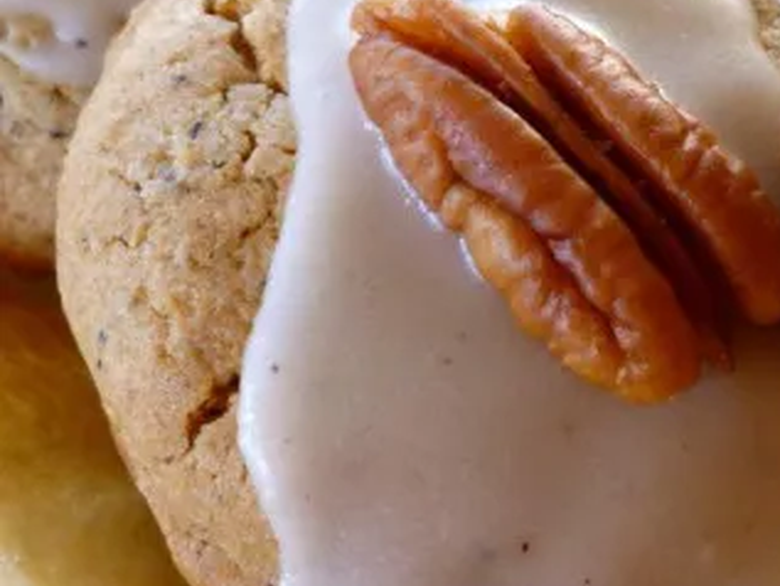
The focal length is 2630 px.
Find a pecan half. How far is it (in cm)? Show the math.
Pixel: (572, 188)
Edges: (360, 1), (778, 321)
Size in the image = sqrt((778 - 360)**2 + (321 - 1)**2) = 526 px
Real size ~ 3.7 cm
Depth = focal length * real size / size in the image = 2630 * 3.7 / 526 = 18.5 cm
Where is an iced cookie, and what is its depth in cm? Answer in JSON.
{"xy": [481, 323], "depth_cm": 18.3}
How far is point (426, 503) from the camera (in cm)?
18.2
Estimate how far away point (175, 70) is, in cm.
20.0
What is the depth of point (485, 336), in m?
0.183
